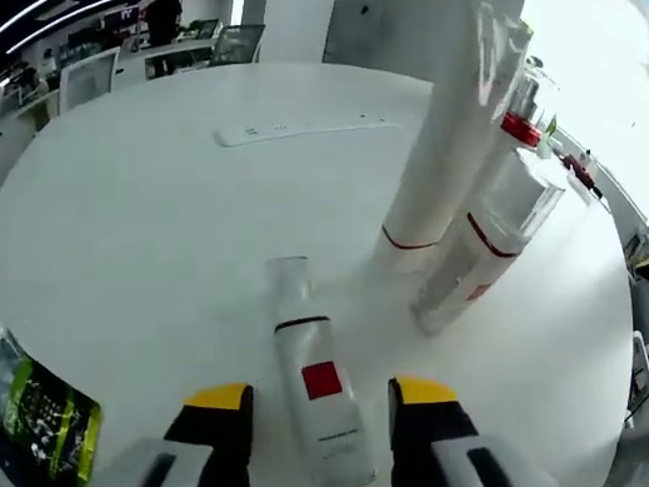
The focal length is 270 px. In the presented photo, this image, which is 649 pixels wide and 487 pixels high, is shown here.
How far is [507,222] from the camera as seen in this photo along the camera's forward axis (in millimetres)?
93

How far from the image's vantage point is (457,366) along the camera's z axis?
0.142 metres

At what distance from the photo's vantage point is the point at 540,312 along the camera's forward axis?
18.5 centimetres

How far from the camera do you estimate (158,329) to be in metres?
0.128

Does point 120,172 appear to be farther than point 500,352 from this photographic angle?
Yes

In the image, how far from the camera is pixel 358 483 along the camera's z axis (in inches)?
2.94

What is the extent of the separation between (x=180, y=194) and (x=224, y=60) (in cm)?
186.8

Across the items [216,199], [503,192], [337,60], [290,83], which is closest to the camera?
[503,192]

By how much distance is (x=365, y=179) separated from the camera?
268 mm

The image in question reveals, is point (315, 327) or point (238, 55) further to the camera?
point (238, 55)

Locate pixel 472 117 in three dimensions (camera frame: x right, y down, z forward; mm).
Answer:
(66, -58, 96)

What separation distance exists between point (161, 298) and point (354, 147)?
0.273 metres

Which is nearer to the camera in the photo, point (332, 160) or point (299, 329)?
point (299, 329)

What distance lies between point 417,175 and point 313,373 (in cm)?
10.8

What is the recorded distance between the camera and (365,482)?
75mm

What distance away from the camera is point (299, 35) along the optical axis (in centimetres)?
202.8

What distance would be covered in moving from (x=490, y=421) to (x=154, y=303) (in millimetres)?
231

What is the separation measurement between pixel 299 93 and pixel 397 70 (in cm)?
261.3

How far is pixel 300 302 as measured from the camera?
12.7 cm

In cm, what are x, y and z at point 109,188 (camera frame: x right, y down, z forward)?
(-22.5, -6.3, 20.5)

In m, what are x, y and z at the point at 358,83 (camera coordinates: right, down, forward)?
(0.093, -0.443, 0.628)

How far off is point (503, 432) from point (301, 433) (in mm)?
137

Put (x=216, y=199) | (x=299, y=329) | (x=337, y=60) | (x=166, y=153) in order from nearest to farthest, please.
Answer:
(x=299, y=329) → (x=216, y=199) → (x=166, y=153) → (x=337, y=60)
